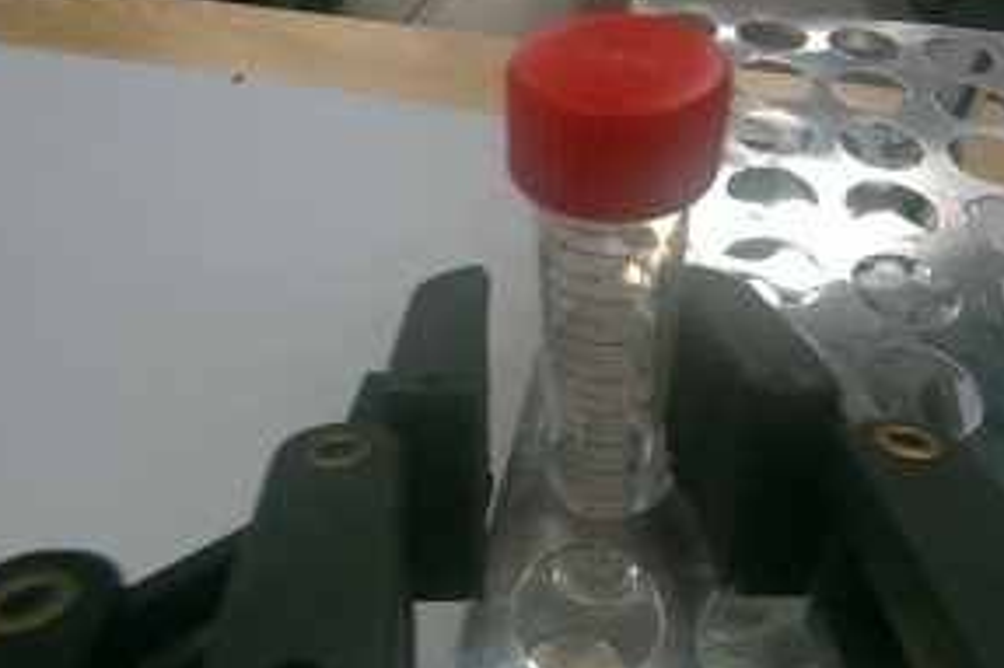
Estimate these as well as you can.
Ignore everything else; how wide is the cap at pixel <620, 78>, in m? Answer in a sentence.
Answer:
In reality, the cap at pixel <620, 78> is 0.017 meters wide.
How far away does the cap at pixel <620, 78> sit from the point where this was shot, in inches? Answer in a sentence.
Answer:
In this image, the depth of the cap at pixel <620, 78> is roughly 2.3 inches.
